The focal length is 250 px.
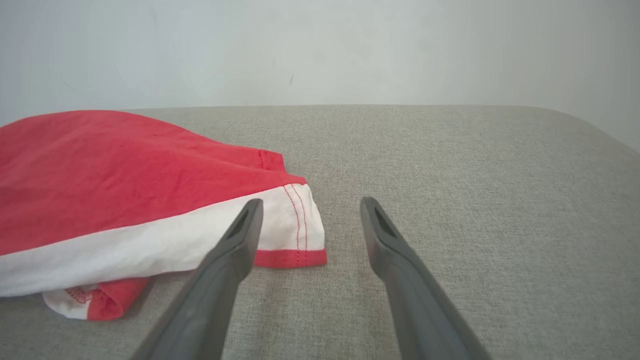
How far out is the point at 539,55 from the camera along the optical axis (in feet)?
1.528

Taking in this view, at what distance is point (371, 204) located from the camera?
0.353ft

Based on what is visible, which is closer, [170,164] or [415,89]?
[170,164]

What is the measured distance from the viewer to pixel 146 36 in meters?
0.528

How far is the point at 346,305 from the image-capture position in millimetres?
139

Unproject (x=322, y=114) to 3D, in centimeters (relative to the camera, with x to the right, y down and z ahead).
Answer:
(0.2, -12.0, 35.2)

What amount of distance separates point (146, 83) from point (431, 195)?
0.708 m

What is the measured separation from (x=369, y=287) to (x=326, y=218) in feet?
0.195

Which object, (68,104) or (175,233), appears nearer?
(175,233)

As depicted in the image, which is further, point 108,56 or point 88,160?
point 108,56

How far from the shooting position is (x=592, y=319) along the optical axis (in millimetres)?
127

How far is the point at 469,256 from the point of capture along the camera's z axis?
0.158m

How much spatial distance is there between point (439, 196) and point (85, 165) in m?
0.255

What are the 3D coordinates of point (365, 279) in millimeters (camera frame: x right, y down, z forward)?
(27, 49, 149)

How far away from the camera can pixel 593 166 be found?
23.5 centimetres

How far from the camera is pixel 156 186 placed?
15.4 centimetres

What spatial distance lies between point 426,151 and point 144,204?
0.807 feet
